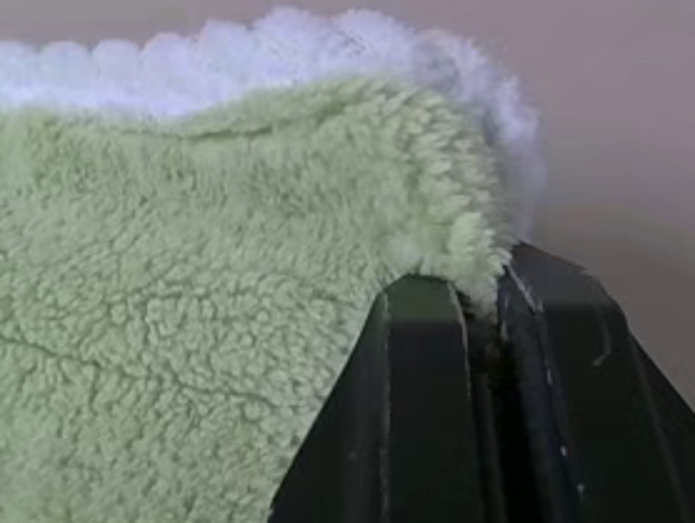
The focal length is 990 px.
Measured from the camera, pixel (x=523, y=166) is 95 millimeters away.
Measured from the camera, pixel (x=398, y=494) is 63 millimeters away.
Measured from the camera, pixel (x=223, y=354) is 101 millimeters away.
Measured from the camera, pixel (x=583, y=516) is 61 millimeters away.
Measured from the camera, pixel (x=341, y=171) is 98 millimeters away.
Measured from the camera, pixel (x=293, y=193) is 103 millimeters away.
